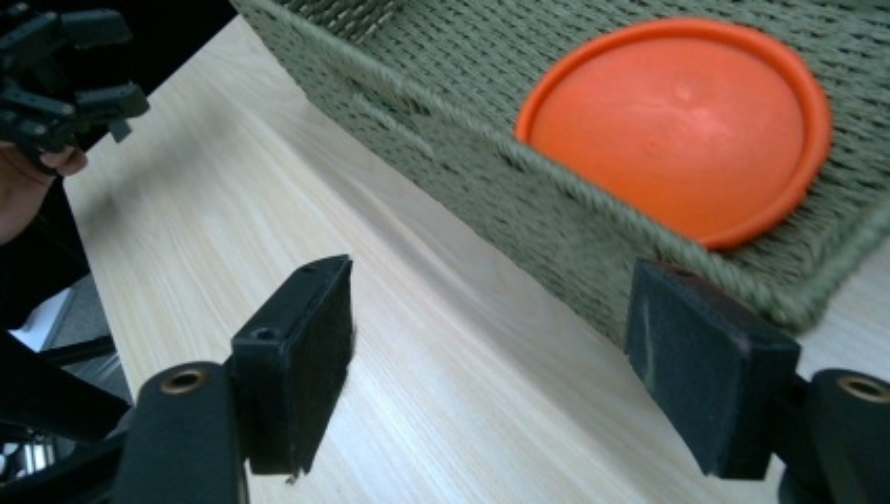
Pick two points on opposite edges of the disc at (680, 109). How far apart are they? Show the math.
True size ≈ 14.2 cm
Edge pixels: (577, 49), (809, 185)
Size in pixels = √((809 - 577)² + (185 - 49)²) = 269 px
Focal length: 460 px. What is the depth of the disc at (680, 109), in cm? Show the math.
Distance = focal length × true size / size in pixels = 460 × 14.2 / 269 = 24.3 cm
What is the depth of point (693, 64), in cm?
25.1
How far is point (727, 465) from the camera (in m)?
0.071
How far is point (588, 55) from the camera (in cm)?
27.2
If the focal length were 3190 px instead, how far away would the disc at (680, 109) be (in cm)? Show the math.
Distance = focal length × true size / size in pixels = 3190 × 14.2 / 269 = 168.4 cm
